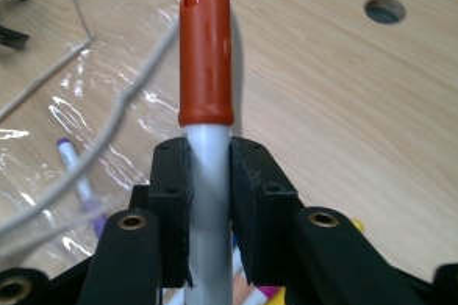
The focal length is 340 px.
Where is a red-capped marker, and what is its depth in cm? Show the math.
Location: (207, 55)
Edge pixels: (180, 50), (230, 50)
Apparent size = 230 - 180 = 50 px
Actual size ≈ 1.7 cm
Depth = focal length × actual size / apparent size = 340 × 1.7 / 50 = 11.6 cm
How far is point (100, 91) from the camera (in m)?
0.406
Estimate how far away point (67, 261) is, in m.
0.319
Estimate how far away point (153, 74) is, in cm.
41.1
